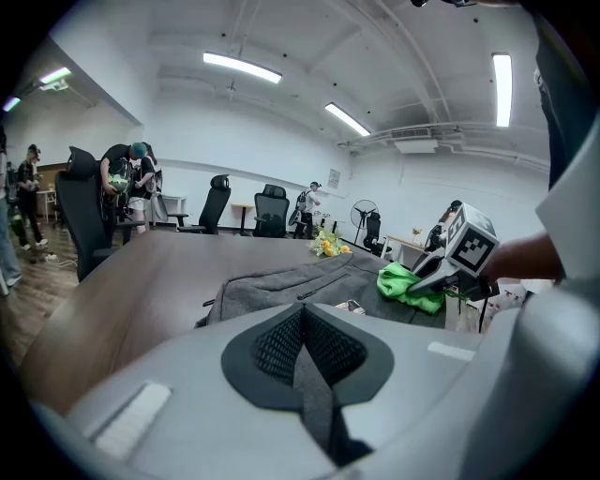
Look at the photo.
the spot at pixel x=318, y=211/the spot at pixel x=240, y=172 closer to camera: spot at pixel x=240, y=172
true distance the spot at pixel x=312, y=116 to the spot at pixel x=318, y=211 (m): 2.48
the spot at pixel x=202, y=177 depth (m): 2.58
